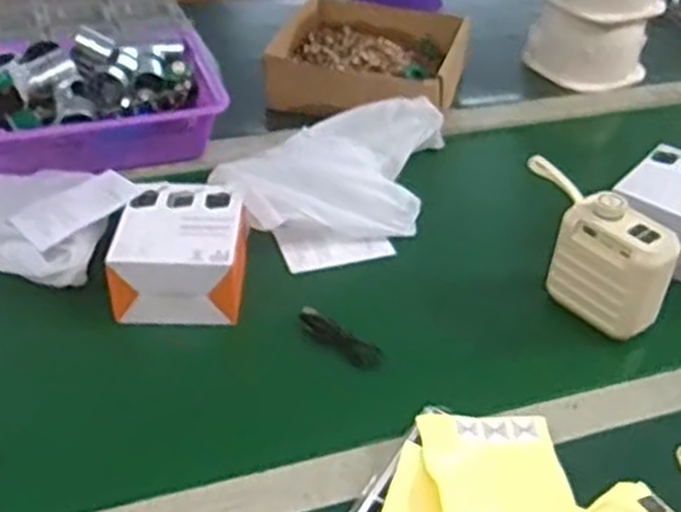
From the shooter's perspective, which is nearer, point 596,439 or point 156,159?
point 596,439

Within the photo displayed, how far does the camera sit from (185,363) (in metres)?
0.75

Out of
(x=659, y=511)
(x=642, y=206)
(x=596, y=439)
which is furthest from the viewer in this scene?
(x=642, y=206)

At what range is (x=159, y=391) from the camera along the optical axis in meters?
0.74

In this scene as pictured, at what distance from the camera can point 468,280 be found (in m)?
0.74

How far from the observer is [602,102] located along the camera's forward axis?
1014mm

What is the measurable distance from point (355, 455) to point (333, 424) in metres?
0.15

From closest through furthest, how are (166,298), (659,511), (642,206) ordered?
(659,511) < (166,298) < (642,206)

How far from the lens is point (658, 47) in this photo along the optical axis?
1.16 meters

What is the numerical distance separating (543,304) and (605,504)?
0.22 meters

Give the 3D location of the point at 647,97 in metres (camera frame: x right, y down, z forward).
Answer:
(0.377, -0.194, 1.024)

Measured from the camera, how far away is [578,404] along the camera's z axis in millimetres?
619

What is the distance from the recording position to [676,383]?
25.13 inches

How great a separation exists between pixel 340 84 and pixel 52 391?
1.491 ft

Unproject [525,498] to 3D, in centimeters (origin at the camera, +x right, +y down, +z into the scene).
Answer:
(12.0, 15.6, 53.5)

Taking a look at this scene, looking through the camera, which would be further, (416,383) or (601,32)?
(601,32)

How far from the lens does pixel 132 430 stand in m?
0.74

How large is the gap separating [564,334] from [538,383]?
5.5cm

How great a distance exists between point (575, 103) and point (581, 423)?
52.7 centimetres

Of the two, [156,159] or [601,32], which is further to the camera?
[601,32]

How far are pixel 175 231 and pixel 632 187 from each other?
40.9 centimetres

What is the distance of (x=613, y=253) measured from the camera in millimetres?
651

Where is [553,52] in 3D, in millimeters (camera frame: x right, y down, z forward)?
(268, -255, 1053)
